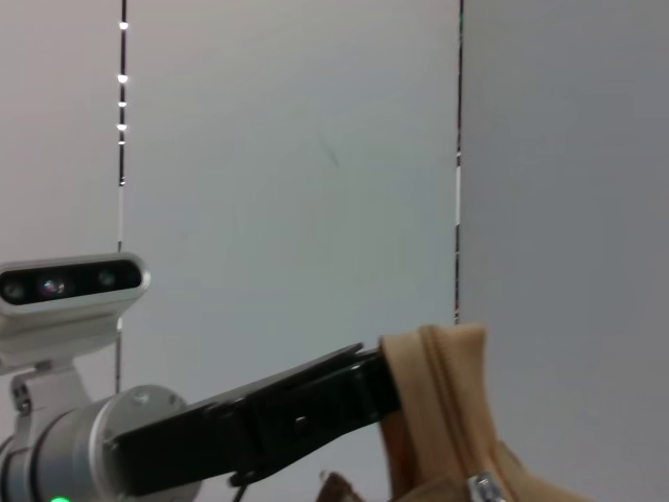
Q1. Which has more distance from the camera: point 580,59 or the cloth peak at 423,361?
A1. Looks like point 580,59.

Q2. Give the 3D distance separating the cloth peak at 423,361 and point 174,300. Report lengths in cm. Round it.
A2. Looks like 54 cm.

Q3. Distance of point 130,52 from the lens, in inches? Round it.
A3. Depth: 26 in.

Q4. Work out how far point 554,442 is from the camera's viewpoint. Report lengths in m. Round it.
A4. 0.67 m from the camera.

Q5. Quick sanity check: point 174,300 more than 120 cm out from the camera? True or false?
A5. False.

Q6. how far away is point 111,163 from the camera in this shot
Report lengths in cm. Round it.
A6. 67 cm, roughly.

